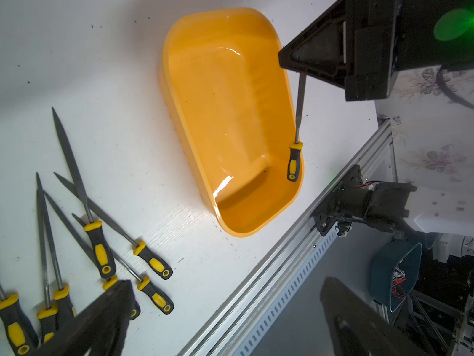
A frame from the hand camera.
in gripper-cam coordinates, is the shallow yellow plastic tray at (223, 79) an up move or a down move?
Answer: up
Work out how far left or right the black-and-yellow handle at (22, 336) is from the claw. Give it in mm.
Answer: left 201
How far does the hand need to go straight ahead to be even with the shallow yellow plastic tray? Give it in mm.
Answer: 256
By how much, and which way, is the shallow yellow plastic tray off to the side of the gripper? Give it in mm.
Answer: left 8
